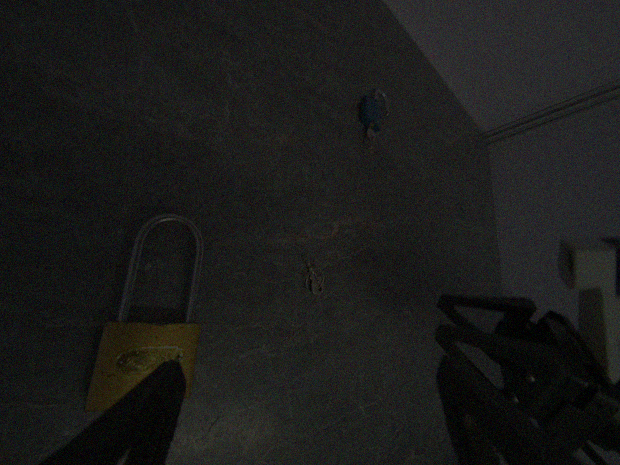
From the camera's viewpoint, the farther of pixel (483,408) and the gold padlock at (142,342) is the gold padlock at (142,342).
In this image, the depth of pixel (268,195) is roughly 25 cm.
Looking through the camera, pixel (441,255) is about 47 cm away.
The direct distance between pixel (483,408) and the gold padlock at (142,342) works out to 18 cm.
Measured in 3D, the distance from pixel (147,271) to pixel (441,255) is 45 cm.
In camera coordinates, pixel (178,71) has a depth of 21 cm.
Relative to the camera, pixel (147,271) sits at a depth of 18 cm.
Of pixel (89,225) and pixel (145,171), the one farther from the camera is pixel (145,171).
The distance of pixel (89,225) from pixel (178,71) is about 13 cm.
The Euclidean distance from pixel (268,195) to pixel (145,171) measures 10 cm.
